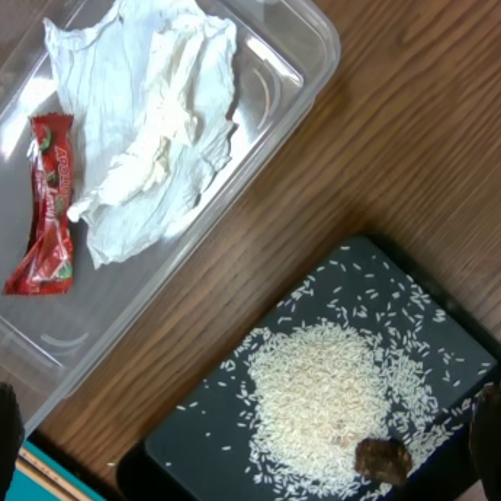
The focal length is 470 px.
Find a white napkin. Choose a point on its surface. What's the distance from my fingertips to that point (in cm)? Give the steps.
Where the fingertips would meet: at (243, 410), depth ≈ 9.5 cm
White napkin: at (143, 66), depth ≈ 32.4 cm
Forward = object depth − fingertip depth = 32.4 − 9.5 = 22.9 cm
Right of the fingertips ≈ -7.0 cm
Down from the fingertips ≈ -15.3 cm
Distance = √(forward² + right² + down²) = √(22.9² + (-7.0)² + (-15.3)²) = 28.4 cm
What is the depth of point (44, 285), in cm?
35.0
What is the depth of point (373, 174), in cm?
33.5
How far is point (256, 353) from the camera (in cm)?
36.0
